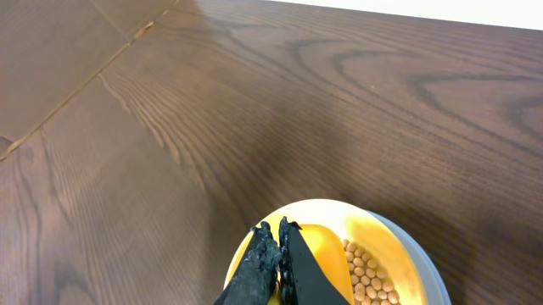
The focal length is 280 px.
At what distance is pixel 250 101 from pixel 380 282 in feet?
0.990

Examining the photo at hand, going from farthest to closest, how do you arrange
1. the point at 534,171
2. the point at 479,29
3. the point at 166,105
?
the point at 166,105, the point at 479,29, the point at 534,171

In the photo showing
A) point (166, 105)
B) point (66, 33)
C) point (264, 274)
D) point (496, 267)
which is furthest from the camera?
point (66, 33)

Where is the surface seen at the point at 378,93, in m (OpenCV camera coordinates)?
(0.127, -0.066, 0.317)

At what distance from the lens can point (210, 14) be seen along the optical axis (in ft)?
2.061

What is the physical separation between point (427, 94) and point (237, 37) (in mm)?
358

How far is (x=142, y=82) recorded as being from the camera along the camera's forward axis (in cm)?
58.1

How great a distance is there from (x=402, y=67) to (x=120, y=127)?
1.584 ft

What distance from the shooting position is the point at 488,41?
0.295m

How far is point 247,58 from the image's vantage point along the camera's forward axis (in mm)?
468

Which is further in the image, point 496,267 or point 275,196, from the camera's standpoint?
point 275,196

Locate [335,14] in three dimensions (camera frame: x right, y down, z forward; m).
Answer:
(0.106, -0.216, 0.434)

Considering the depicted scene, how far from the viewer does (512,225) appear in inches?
8.01

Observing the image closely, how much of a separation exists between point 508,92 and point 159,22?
0.760 metres

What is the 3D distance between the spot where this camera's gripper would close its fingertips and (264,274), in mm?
31

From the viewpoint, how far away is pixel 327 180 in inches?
11.25

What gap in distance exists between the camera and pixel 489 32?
0.301 metres

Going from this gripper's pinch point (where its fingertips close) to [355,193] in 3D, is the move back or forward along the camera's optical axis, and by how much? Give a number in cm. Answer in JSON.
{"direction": "forward", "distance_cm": 17.1}

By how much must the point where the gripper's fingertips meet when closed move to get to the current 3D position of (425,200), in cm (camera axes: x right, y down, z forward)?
(13.6, 0.8, 14.2)

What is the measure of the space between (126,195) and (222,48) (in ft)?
1.018

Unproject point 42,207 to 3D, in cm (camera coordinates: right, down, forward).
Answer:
(-39.8, 9.9, 48.0)

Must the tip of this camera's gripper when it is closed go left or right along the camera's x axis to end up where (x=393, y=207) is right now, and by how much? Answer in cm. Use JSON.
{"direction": "right", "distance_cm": 11.1}

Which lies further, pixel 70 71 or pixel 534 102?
pixel 70 71

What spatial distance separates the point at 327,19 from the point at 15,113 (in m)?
0.732

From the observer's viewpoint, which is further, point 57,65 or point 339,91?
point 57,65

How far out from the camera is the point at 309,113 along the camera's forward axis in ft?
1.130

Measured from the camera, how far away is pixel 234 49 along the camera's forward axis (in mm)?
502
